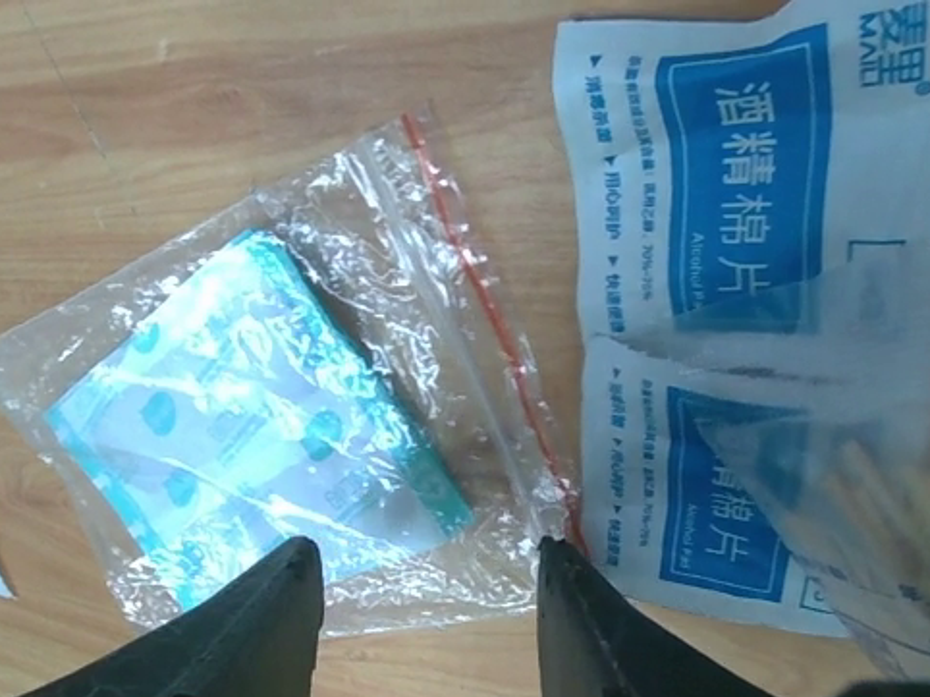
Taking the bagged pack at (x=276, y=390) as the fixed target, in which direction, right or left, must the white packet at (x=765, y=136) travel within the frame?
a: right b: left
b: left

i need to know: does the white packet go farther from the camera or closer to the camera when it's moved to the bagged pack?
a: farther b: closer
a: farther

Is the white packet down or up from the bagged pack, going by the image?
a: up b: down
a: up

